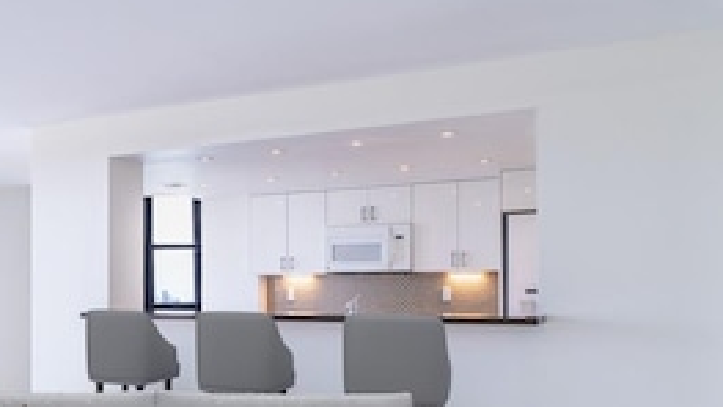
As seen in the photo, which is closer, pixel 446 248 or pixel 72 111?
pixel 72 111

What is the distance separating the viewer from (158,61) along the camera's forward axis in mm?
5696

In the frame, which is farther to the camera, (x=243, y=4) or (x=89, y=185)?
(x=89, y=185)

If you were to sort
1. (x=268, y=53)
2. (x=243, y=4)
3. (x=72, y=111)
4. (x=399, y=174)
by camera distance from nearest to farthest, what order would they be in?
(x=243, y=4), (x=268, y=53), (x=72, y=111), (x=399, y=174)

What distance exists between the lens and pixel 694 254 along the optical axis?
18.2 feet

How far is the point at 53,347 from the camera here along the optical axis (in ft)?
23.9

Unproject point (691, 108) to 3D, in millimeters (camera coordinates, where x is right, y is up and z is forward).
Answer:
(1708, 480, 5632)

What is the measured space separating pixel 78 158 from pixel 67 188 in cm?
26

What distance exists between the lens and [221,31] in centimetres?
513

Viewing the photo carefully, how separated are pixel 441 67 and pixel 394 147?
1.32m

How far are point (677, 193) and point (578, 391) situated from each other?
47.3 inches

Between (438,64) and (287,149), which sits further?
(287,149)

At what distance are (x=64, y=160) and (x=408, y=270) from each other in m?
3.53

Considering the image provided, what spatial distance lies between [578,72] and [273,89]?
6.47 ft

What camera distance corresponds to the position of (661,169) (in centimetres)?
564

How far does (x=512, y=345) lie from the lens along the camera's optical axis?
19.3 ft

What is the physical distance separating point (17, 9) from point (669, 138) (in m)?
3.51

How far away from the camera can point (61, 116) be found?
720cm

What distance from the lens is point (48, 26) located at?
15.8 ft

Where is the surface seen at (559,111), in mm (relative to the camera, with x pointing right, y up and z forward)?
(1089, 507, 5884)

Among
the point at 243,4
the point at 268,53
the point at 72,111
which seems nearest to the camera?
the point at 243,4

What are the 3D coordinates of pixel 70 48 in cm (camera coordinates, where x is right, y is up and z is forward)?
(-162, 88, 526)

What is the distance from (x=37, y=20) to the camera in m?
4.71
